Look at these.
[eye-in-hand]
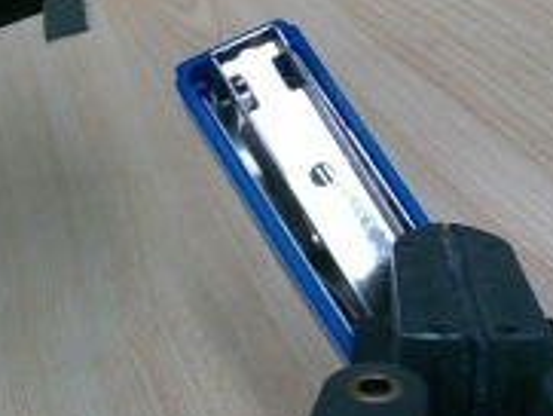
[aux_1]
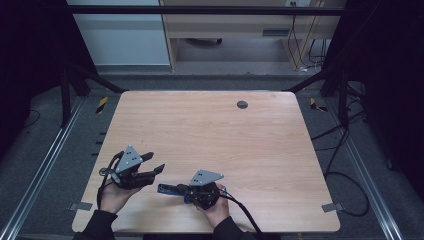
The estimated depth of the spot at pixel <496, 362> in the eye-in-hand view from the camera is 2.8 inches.
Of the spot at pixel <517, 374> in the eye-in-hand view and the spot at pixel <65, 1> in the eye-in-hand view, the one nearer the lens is the spot at pixel <517, 374> in the eye-in-hand view.
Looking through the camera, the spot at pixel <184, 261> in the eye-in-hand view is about 8.4 inches away.
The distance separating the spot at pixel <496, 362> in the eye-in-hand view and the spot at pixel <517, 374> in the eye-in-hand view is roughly 0.1 inches.
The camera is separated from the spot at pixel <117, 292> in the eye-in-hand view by 8.3 inches.
